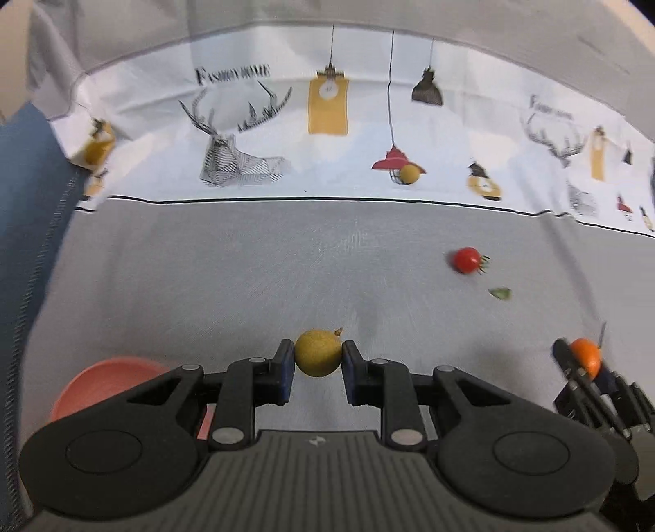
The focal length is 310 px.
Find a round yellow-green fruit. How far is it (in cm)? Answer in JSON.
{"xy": [317, 351], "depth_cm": 13.1}
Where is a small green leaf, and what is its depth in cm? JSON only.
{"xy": [503, 294], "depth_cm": 31.1}
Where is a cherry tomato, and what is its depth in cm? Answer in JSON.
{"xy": [467, 261], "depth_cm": 31.5}
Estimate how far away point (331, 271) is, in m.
0.321
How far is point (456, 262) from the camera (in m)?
0.326
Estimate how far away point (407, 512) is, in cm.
3.8
